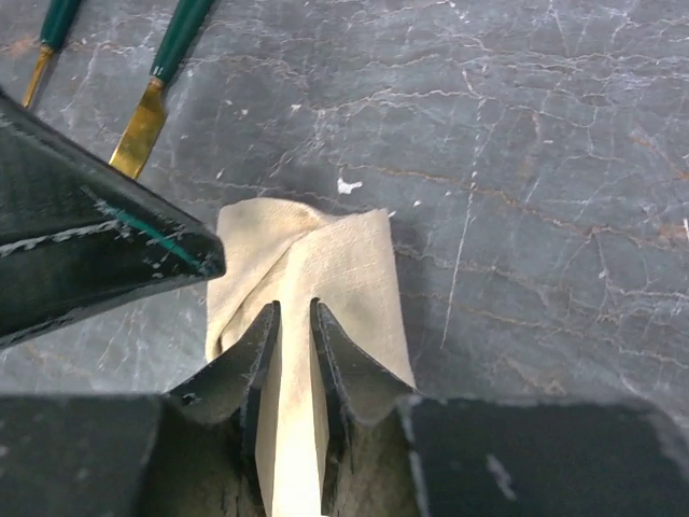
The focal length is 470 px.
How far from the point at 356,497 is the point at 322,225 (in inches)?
4.37

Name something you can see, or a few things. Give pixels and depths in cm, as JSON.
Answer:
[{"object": "napkin", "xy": [331, 253], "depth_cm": 15.8}, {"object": "gold knife", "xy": [154, 102], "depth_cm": 23.1}]

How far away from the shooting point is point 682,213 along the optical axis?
0.172m

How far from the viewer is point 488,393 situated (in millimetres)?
180

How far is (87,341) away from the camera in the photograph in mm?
229

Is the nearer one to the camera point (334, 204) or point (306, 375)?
point (306, 375)

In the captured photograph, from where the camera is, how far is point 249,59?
223mm

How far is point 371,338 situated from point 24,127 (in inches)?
4.69

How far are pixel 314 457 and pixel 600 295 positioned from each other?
0.382ft

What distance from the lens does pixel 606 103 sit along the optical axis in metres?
0.182

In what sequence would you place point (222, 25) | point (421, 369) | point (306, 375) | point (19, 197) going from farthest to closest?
point (222, 25)
point (421, 369)
point (306, 375)
point (19, 197)

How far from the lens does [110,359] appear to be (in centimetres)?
22.4

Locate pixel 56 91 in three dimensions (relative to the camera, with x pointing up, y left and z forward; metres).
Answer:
(0.097, 0.167, 0.254)

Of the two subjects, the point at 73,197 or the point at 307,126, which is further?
the point at 307,126

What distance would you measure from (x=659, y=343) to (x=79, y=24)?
0.321 m

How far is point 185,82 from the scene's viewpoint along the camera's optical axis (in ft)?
0.759

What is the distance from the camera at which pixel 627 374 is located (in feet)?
0.558

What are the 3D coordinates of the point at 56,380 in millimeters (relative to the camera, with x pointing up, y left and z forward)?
(-65, 152, 231)
